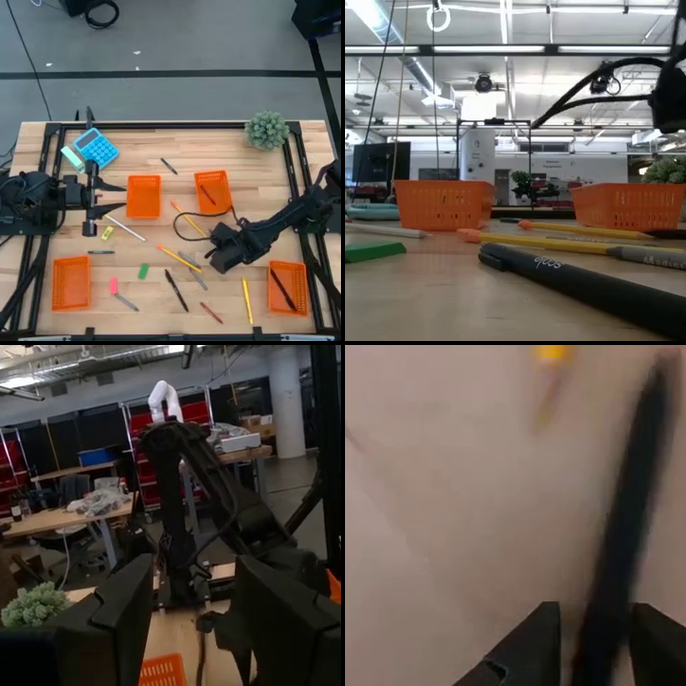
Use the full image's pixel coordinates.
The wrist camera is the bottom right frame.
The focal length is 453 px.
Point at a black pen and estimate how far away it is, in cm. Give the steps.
Pixel: (624, 499)
Edge pixels: (594, 566), (635, 576)
Apparent size = √((635 - 594)² + (576 - 566)²) = 42 px
Real size ≈ 1.0 cm
Depth = focal length × real size / apparent size = 453 × 1.0 / 42 = 10.8 cm
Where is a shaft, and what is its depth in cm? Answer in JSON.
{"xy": [602, 610], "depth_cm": 10.9}
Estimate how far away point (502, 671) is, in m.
0.071
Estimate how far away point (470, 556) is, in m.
0.109
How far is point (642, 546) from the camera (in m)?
0.109
